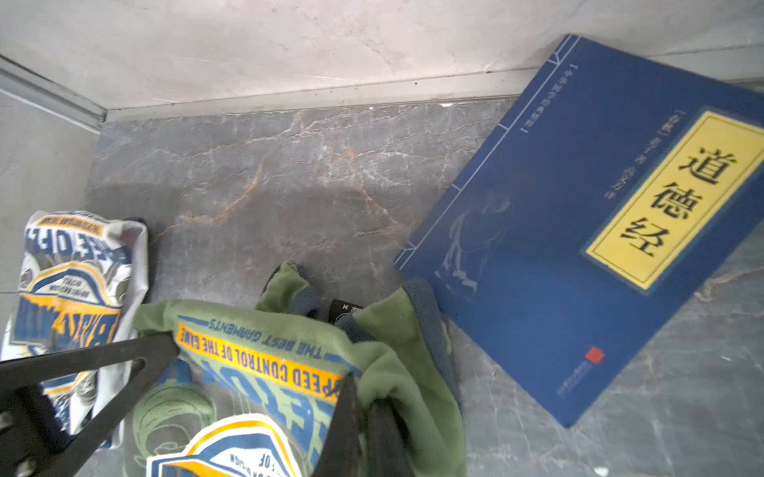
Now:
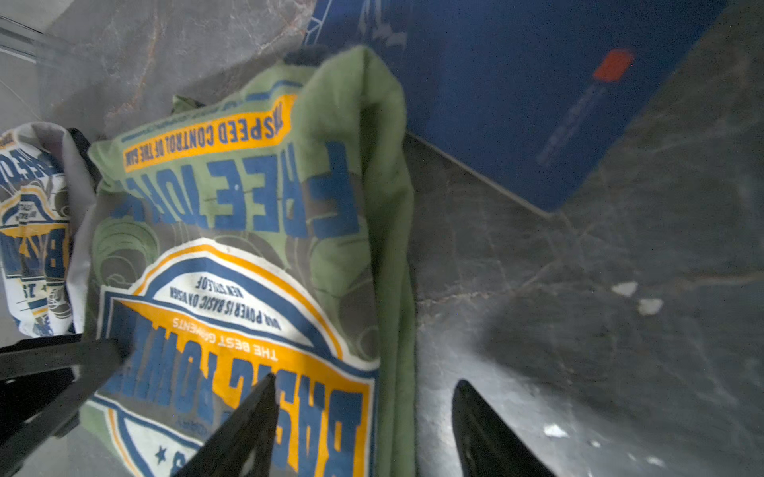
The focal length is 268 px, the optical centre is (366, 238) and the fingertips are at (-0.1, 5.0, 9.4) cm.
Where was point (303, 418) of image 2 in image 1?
out of view
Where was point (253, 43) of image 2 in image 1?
[350, 227]
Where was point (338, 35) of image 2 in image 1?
[426, 263]
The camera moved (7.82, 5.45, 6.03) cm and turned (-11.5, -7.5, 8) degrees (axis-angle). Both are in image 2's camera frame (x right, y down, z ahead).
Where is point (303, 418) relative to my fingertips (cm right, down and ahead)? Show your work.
Match in image 1: out of view, so can't triangulate
Estimated depth ≈ 10.8 cm
Right of the camera ≈ -2.5 cm
Down from the camera ≈ 6.8 cm
Offset = (right, down, depth) − fingertips = (-2.5, 6.8, 10.8) − (-0.1, 5.0, 9.4) = (-2.4, 1.8, 1.4) cm
Between the fingers? no
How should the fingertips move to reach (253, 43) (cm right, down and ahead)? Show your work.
Match in image 1: (350, 227)
Lens distortion: small, but non-square pixels can throw off triangulation
Estimated depth ≈ 15.8 cm
Right of the camera ≈ -6.6 cm
Down from the camera ≈ -10.8 cm
Offset = (right, down, depth) − fingertips = (-6.6, -10.8, 15.8) − (-0.1, 5.0, 9.4) = (-6.5, -15.8, 6.4) cm
Between the fingers? no
